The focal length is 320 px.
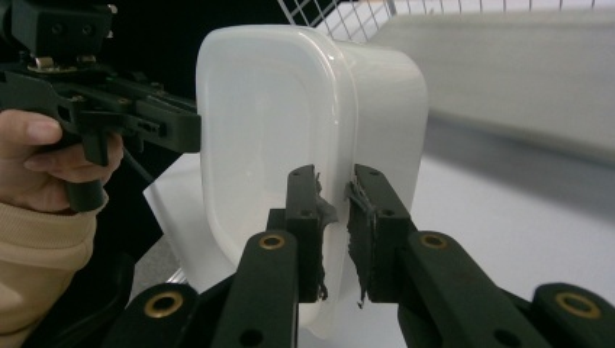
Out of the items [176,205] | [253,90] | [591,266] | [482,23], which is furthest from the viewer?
[176,205]

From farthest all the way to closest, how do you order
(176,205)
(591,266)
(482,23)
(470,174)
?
1. (176,205)
2. (482,23)
3. (470,174)
4. (591,266)

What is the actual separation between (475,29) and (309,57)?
333 millimetres

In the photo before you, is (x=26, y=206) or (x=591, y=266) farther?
(x=26, y=206)

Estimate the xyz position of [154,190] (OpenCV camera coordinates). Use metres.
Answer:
(-0.239, 0.027, 0.494)

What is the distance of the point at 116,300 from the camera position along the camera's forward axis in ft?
1.172

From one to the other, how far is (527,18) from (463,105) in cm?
12.7

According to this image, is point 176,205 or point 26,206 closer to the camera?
point 26,206

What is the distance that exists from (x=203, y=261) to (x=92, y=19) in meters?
0.245

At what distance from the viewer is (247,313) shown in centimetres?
4.9

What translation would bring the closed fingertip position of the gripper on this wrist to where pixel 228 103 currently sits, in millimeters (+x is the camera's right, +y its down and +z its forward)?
(-51, -44, 58)

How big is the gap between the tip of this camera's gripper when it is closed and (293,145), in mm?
29

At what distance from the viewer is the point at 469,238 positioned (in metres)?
0.229

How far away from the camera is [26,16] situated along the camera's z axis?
180 millimetres

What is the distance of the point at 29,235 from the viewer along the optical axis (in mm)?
245

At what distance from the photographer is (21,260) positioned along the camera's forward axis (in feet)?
0.814

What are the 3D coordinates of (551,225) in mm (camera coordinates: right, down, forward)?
(163, 35, 208)

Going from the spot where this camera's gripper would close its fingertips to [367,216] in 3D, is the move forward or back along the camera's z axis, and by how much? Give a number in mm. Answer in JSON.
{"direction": "back", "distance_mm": 33}

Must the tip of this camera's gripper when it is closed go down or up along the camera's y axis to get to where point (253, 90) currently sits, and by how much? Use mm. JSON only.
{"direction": "up", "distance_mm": 45}

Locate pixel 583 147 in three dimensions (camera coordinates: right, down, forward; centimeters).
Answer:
(19.4, -1.9, 21.9)

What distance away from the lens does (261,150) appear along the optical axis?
0.524 ft

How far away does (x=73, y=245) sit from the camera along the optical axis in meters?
0.270

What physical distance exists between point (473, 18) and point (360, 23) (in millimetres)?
181

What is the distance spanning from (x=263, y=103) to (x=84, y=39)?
0.154m

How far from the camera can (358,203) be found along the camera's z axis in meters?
0.088

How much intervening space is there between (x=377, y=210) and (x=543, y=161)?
22.9 cm

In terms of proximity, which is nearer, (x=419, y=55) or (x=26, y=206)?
(x=26, y=206)
